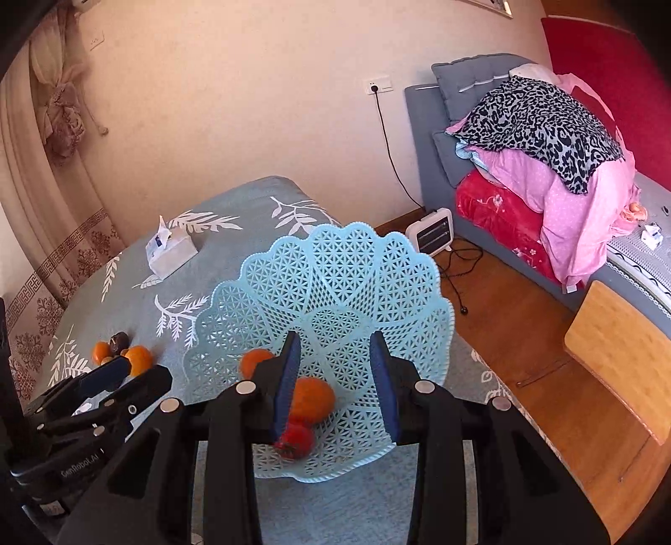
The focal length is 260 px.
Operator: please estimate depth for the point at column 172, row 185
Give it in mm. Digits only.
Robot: 990
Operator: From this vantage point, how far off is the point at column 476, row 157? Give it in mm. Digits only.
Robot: 1041
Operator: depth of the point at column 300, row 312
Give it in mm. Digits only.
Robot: 253
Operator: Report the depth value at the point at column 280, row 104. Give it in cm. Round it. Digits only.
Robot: 100
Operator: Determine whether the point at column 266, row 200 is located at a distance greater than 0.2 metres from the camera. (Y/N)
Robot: Y
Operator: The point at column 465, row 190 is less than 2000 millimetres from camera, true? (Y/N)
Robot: Y
